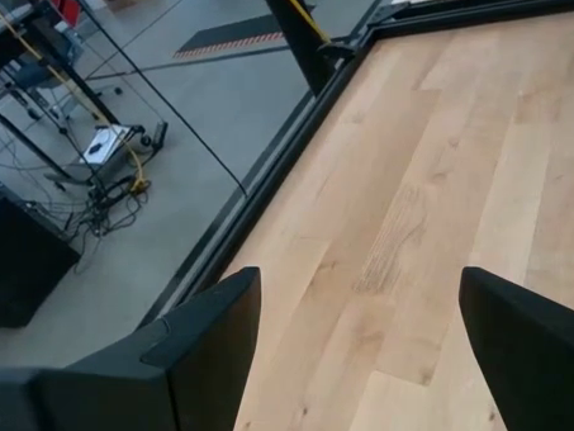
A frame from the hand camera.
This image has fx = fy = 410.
In terms of distance from the camera, does the spot at pixel (20, 264) exceed the spot at pixel (129, 155)?
nope

Depth ordering question: the spot at pixel (123, 180) in front of the spot at pixel (36, 280) relative to the camera?
nope

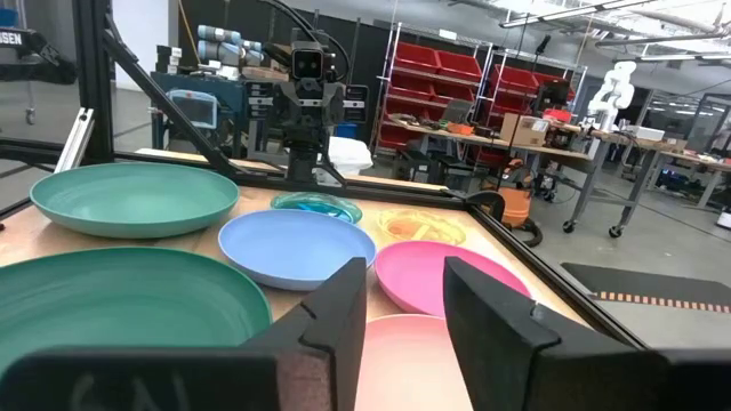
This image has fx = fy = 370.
In terms of distance from the camera, does the spot at pixel (548, 134) exceed the spot at pixel (89, 41)?
yep

Depth ordering question: the spot at pixel (673, 53) in front of the spot at pixel (335, 240) relative to the camera?
nope

